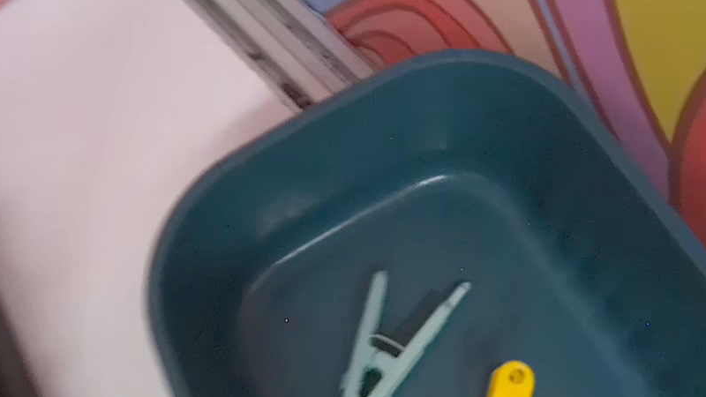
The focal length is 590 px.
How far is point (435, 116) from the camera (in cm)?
23.6
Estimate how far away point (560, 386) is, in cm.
23.2
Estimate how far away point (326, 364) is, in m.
0.244
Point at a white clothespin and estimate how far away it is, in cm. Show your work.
Pixel: (383, 357)
Edges: (360, 321), (417, 360)
Apparent size = sqrt((417 - 360)**2 + (360 - 321)**2) = 69 px
True size ~ 2.7 cm
Depth = focal length * true size / apparent size = 590 * 2.7 / 69 = 23.1 cm
